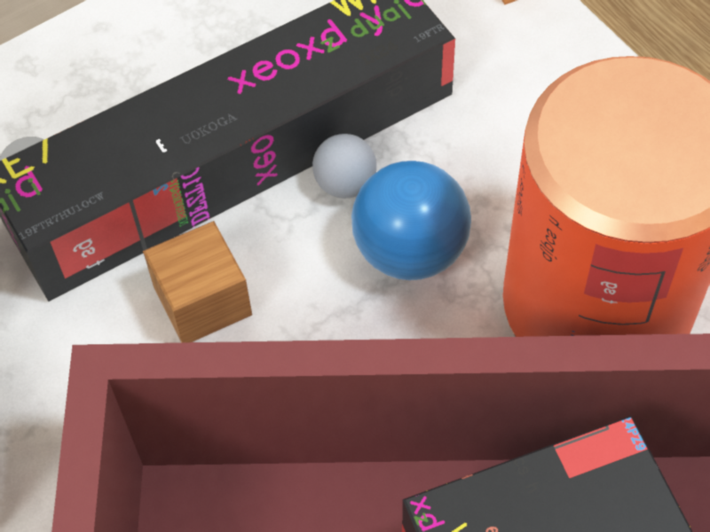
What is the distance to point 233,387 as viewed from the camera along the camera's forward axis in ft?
1.478

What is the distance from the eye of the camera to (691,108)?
0.450m

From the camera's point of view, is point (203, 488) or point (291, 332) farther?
point (291, 332)

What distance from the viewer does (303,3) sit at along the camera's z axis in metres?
0.622

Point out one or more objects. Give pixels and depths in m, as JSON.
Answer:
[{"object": "can", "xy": [612, 203], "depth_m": 0.432}, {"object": "block", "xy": [199, 282], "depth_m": 0.515}]

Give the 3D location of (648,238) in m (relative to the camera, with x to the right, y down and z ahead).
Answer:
(0.091, -0.009, 0.429)

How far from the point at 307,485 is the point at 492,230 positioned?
132 mm

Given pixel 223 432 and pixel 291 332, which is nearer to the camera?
pixel 223 432

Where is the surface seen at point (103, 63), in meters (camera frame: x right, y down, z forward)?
(-0.111, -0.089, 0.607)

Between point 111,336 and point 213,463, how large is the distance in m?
0.070

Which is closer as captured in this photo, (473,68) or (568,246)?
(568,246)

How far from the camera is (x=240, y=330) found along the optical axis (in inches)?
21.16

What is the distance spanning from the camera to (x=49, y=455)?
51.2 cm

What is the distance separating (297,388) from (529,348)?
0.251ft

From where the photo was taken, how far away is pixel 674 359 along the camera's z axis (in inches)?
17.44

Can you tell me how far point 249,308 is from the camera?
53.4 centimetres

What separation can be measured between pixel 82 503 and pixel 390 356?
107 mm

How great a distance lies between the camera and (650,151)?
44.2cm
